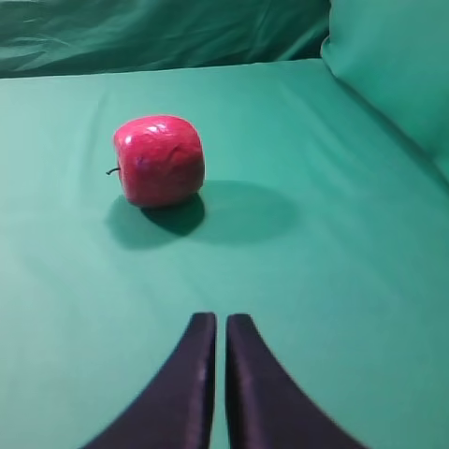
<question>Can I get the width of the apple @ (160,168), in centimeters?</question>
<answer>6.7 centimeters.</answer>
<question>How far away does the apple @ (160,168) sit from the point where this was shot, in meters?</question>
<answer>0.350 meters.</answer>
